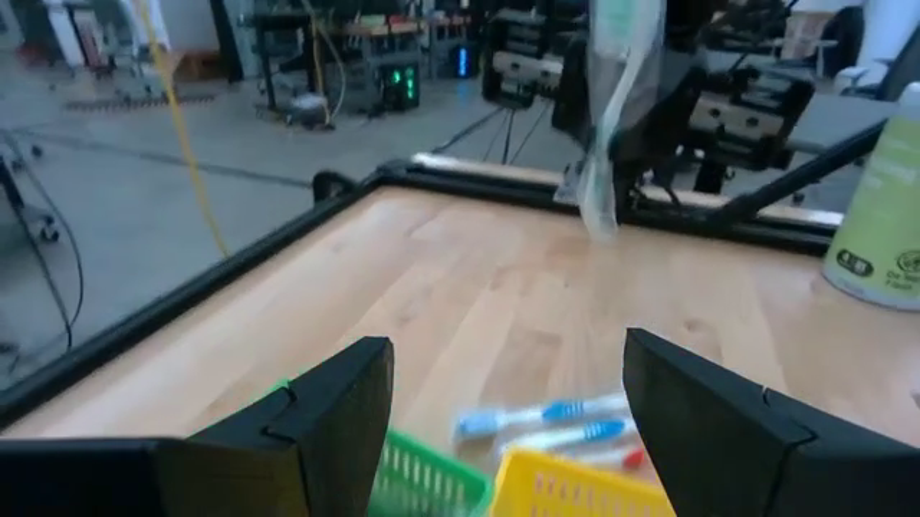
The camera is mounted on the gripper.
| left or right from the gripper to the green tray near column 426, row 486 | Left |
| tool tip to the yellow tray near column 551, row 487 | 18.1 cm |
| the green tray near column 426, row 486 forward distance from tips along the gripper's axis | 10.0 cm |
| the green tray near column 426, row 486 above/below tool axis (wrist cam) | Down 14.6 cm |
